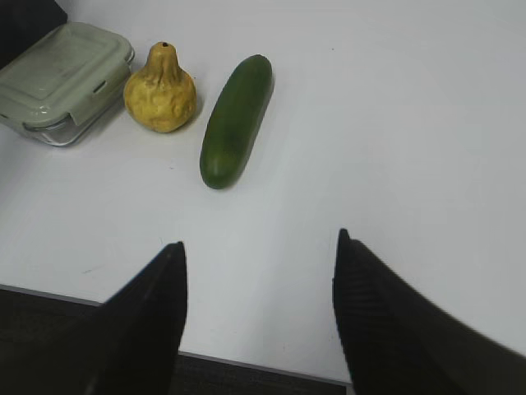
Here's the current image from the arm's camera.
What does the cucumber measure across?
2.1 inches
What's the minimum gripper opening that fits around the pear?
2.8 inches
